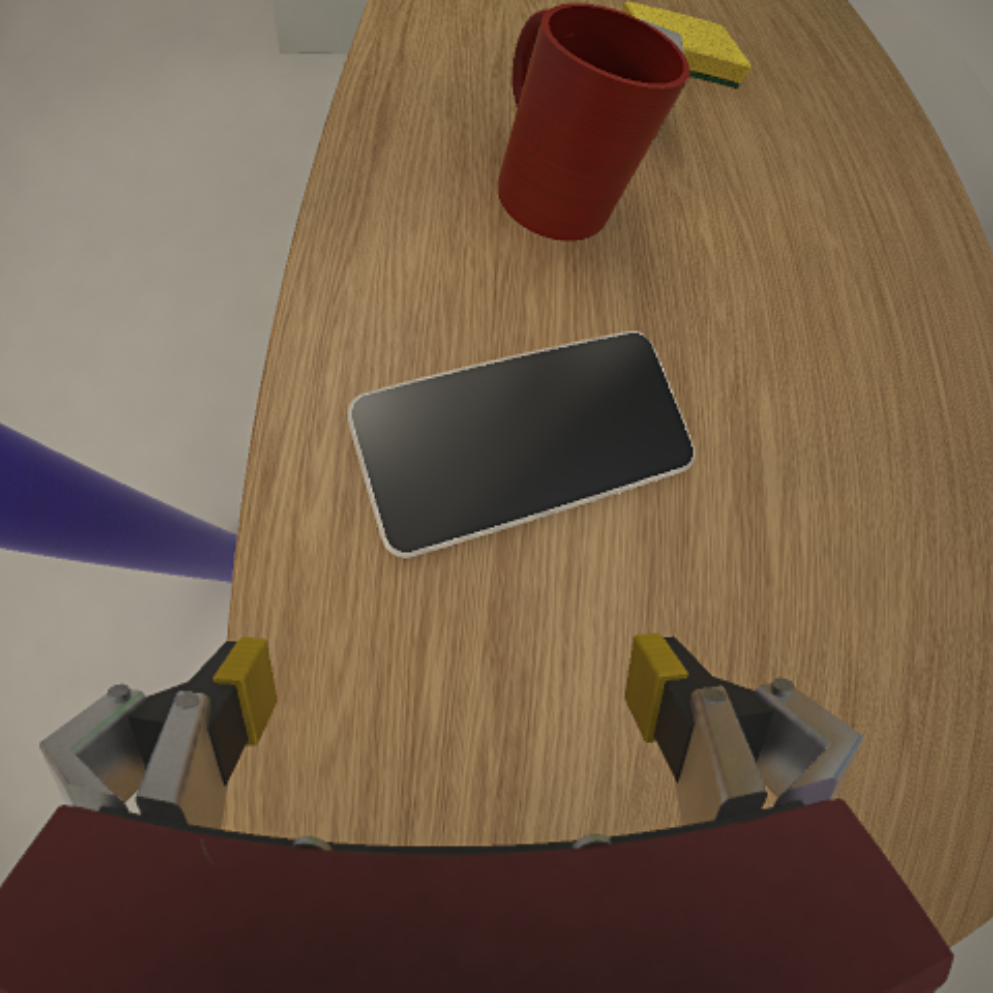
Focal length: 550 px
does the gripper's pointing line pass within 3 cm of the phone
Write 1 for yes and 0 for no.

0

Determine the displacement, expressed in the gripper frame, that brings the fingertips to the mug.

Right by 5.6 cm / up by 17.2 cm / forward by 12.0 cm

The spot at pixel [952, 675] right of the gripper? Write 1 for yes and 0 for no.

1

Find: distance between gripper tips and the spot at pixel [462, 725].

Around 12.6 cm

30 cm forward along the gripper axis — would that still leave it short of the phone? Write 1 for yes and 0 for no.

0

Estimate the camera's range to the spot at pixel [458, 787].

Around 22.0 cm

